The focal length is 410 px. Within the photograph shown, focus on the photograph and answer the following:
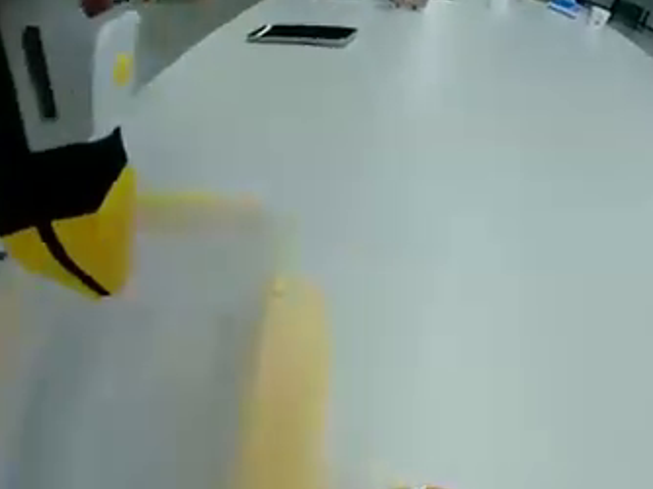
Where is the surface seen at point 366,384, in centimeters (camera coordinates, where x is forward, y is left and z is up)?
(19.3, -1.8, -6.8)

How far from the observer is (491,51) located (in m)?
0.595

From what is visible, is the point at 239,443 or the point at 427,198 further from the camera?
the point at 427,198

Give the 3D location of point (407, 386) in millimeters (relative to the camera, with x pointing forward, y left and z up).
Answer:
(191, -39, -69)

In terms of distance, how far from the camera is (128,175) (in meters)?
0.113

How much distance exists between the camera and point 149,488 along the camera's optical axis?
155mm

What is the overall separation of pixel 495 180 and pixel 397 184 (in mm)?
85

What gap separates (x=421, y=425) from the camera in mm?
176

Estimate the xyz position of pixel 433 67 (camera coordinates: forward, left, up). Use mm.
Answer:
(502, -128, 240)

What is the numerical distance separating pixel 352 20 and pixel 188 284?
611mm

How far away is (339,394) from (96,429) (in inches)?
5.14

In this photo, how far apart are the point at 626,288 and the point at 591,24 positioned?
1307 mm

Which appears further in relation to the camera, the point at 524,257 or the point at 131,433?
the point at 524,257

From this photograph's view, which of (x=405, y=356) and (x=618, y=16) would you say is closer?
(x=405, y=356)

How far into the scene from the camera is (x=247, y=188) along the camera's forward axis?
30.3cm

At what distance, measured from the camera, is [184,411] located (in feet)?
0.598

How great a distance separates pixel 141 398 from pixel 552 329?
23.4cm

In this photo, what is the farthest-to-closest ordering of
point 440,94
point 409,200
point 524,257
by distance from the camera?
point 440,94 → point 409,200 → point 524,257

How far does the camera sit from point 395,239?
0.869ft

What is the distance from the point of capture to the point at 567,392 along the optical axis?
0.184 meters

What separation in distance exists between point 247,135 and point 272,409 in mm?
251

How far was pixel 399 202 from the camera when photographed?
11.50 inches

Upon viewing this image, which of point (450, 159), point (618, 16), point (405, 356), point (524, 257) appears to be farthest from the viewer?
point (618, 16)
